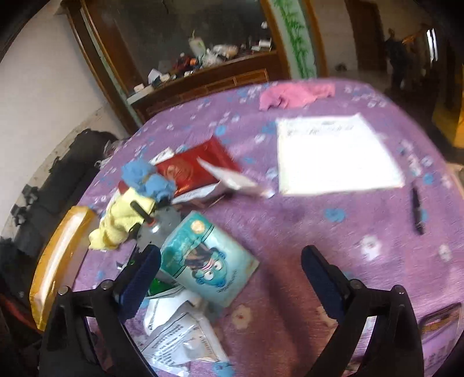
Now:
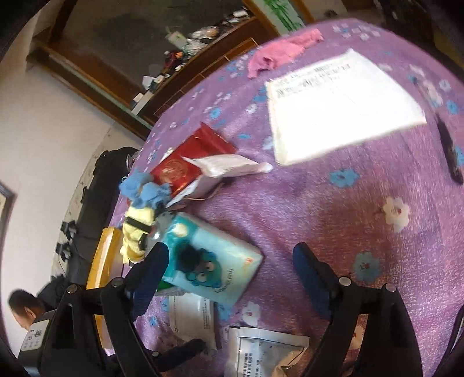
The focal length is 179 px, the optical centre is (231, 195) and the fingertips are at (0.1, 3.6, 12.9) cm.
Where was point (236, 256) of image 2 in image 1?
[241, 259]
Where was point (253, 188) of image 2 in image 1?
[254, 207]
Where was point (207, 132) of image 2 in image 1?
[216, 146]
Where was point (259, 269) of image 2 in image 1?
[253, 278]
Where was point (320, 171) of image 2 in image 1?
[316, 207]
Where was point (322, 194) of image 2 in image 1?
[316, 224]
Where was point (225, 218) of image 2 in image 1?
[227, 227]
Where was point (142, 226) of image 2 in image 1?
[143, 214]
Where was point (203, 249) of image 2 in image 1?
[215, 248]
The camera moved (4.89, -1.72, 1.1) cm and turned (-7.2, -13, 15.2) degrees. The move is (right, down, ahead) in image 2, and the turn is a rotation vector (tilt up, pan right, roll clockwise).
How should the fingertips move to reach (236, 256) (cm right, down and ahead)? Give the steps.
In image 1: (241, 259)
Lens distortion: small
Corrected for the turn = (241, 259) rotated by (7.2, 13, -15.2) degrees = (295, 227)
Parallax in x = 295 - 236 = 59 px
Pixels from centre = 295 - 231 = 64 px
Depth = (focal length × move right - pixels from centre × move ahead) / parallax = (179 × 4.89 - 64 × 1.1) / 59 = (875.31 - 70.4) / 59 = 804.91 / 59 = 13.6 cm
Right of the camera ≈ 0.4 cm
Down from the camera ≈ 4.9 cm
Offset = (right, down, depth) - fingertips = (0.4, 4.9, 13.6) - (0.1, 3.6, 12.9) = (0.3, 1.3, 0.7) cm
If I closed now, would that point be between the fingertips? maybe
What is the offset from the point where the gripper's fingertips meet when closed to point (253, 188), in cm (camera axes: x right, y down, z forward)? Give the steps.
In image 1: (254, 207)
Lens distortion: small
Corrected for the turn = (254, 207) rotated by (7.2, 13, -15.2) degrees = (296, 172)
Parallax in x = 296 - 253 = 43 px
Pixels from centre = 296 - 231 = 65 px
Depth = (focal length × move right - pixels from centre × move ahead) / parallax = (179 × 4.89 - 65 × 1.1) / 43 = (875.31 - 71.5) / 43 = 803.81 / 43 = 18.7 cm
Right of the camera = (x - centre x) × depth / focal length = (253 - 231) × 18.7 / 179 = 2.3 cm
Down from the camera = (y - centre y) × depth / focal length = (188 - 195) × 18.7 / 179 = -0.7 cm
Offset = (right, down, depth) - fingertips = (2.3, -0.7, 18.7) - (0.1, 3.6, 12.9) = (2.2, -4.3, 5.8) cm
If I closed now, would that point be between the fingertips? no
